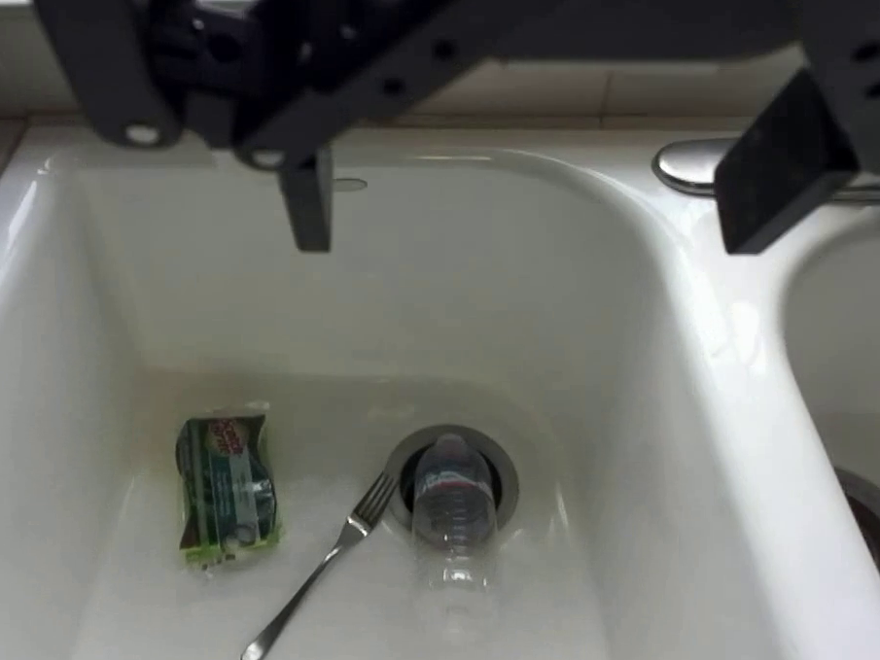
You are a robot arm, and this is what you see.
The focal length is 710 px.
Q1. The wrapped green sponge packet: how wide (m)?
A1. 0.050 m

